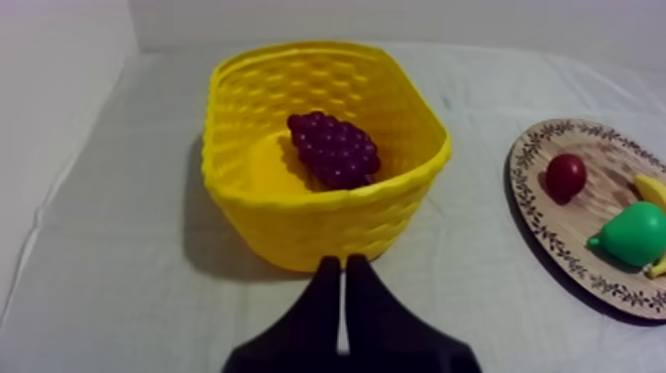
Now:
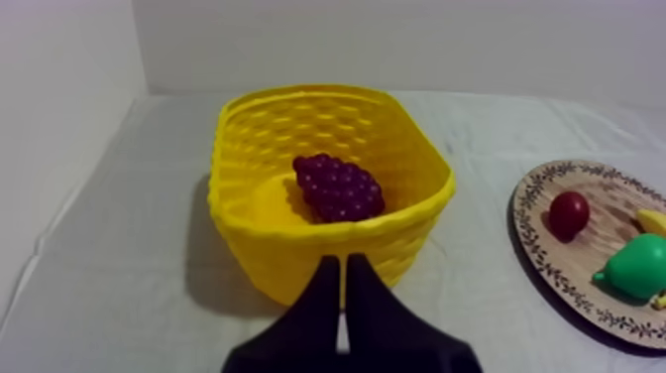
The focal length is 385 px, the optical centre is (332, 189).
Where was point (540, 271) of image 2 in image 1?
[536, 233]
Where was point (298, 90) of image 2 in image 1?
[291, 48]
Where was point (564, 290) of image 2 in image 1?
[559, 254]
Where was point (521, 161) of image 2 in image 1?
[519, 117]
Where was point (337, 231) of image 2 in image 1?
[331, 200]
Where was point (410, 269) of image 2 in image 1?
[406, 229]
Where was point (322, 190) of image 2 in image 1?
[317, 150]
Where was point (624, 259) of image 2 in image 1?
[620, 226]
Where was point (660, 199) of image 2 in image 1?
[658, 165]
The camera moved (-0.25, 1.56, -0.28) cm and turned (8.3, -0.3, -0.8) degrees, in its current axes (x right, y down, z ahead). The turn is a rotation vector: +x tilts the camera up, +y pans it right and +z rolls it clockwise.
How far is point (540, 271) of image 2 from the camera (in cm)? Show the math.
Same point in image 1: (536, 233)
Lens distortion: too large to triangulate
Depth by eye ~ 33.9 cm
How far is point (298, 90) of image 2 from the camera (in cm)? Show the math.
Same point in image 1: (291, 48)
Lens distortion: too large to triangulate
Depth by eye ~ 42.8 cm
